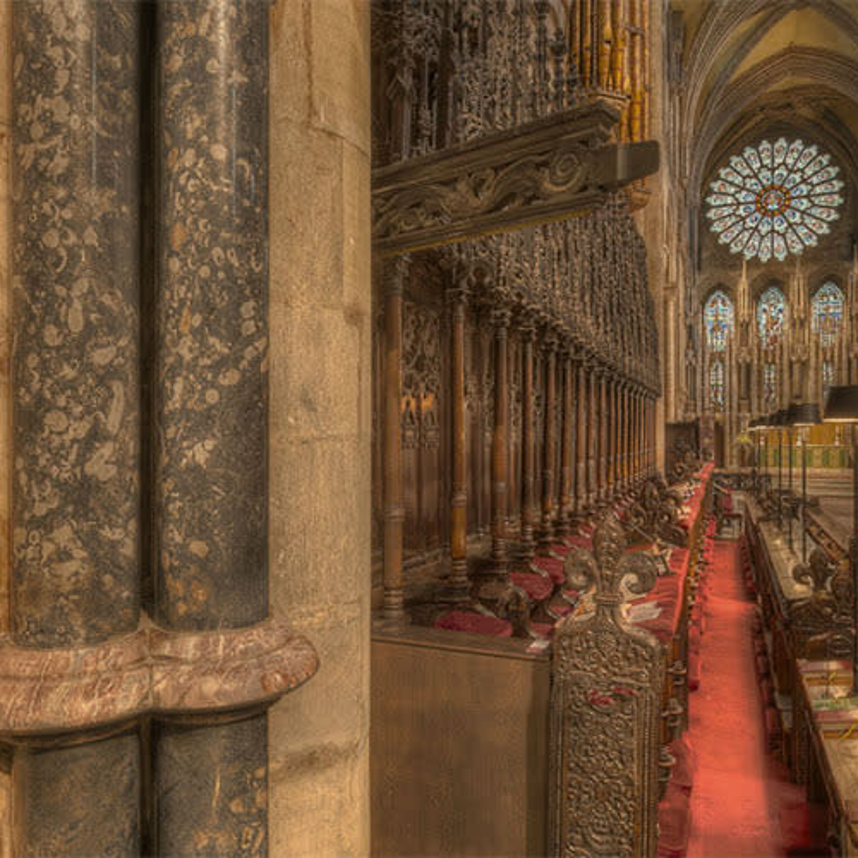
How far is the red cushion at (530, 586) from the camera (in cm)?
395.3
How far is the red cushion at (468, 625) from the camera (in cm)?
295.9
